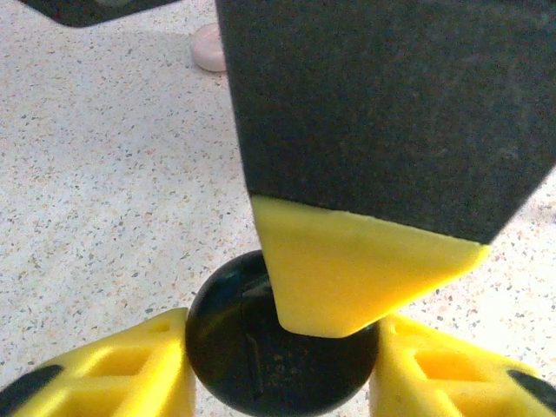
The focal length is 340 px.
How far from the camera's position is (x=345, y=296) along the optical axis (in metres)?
0.06

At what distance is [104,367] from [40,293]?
0.20 meters

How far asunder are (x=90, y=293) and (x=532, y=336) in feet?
0.91

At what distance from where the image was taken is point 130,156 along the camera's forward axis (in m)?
0.27

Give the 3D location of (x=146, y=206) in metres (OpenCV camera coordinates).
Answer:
(-0.096, -0.001, 0.246)

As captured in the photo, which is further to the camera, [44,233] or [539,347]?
[44,233]

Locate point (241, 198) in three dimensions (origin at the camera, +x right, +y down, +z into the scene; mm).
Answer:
(-26, -7, 248)

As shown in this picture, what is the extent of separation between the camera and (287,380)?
0.08m

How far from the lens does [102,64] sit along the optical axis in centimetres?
31.0

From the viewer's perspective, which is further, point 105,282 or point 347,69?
point 105,282

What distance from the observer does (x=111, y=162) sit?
0.863 feet

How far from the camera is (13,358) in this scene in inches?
7.96

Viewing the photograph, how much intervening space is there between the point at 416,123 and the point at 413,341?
0.05m

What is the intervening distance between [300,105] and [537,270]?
0.25m

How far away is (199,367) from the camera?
3.07 inches

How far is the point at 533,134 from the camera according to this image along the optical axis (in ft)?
0.12

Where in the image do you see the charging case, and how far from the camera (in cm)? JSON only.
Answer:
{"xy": [261, 347], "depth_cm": 7.6}

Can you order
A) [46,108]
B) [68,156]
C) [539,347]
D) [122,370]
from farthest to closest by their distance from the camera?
[46,108] → [68,156] → [539,347] → [122,370]
